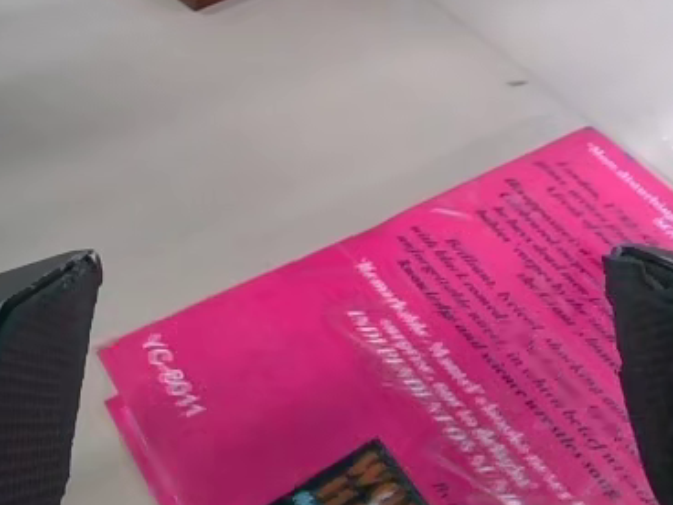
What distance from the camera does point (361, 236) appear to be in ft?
0.850

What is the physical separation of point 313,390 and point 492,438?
53 mm

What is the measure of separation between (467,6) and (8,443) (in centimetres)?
35.6

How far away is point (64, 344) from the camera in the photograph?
8.8 centimetres

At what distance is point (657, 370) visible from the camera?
0.294 ft

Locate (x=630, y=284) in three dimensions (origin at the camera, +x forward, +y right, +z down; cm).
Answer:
(9.9, 3.9, 0.4)

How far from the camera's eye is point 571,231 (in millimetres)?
278

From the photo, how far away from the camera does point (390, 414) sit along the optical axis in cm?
21.6

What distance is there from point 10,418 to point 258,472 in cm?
13.6

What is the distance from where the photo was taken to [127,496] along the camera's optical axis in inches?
7.41

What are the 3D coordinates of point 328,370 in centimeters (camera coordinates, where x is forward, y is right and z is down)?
(22.2, -0.3, 3.6)

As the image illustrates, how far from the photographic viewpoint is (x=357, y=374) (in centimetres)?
22.4

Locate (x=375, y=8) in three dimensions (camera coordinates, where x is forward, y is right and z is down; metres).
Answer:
(0.364, 0.020, -0.125)

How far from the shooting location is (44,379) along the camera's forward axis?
3.16 inches

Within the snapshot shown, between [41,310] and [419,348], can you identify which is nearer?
[41,310]

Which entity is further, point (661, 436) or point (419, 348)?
point (419, 348)

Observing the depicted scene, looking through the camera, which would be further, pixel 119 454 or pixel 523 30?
pixel 523 30

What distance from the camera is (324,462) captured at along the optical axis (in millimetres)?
204

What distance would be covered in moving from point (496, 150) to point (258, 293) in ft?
0.415

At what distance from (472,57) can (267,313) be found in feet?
0.599

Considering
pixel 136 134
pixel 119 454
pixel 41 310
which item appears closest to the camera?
pixel 41 310

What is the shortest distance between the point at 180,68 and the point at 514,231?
157 millimetres

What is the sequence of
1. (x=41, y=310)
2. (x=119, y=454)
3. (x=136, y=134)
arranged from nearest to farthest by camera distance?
(x=41, y=310)
(x=119, y=454)
(x=136, y=134)
